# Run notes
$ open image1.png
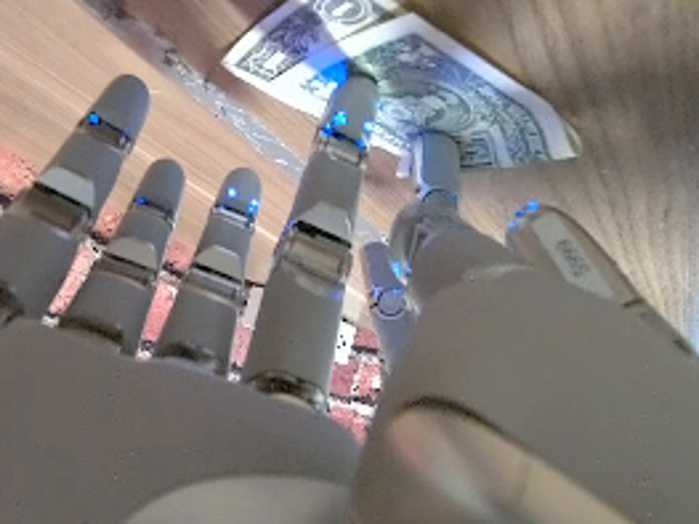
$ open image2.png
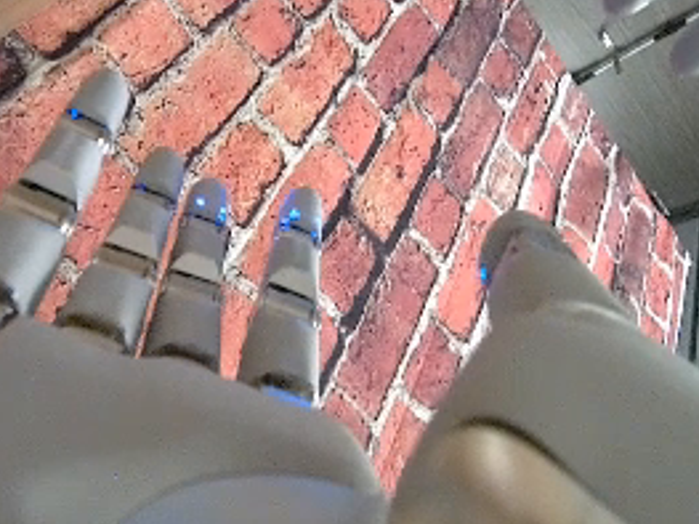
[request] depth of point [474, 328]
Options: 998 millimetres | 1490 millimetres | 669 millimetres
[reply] 669 millimetres
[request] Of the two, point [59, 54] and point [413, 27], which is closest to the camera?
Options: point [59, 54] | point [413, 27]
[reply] point [59, 54]
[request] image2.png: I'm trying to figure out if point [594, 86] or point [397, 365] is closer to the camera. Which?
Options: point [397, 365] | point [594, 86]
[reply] point [397, 365]
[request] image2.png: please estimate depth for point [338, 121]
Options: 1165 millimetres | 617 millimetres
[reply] 617 millimetres
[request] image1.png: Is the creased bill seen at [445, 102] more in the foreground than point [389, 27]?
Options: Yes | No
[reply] No
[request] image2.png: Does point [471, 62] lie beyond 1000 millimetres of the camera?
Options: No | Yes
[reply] No
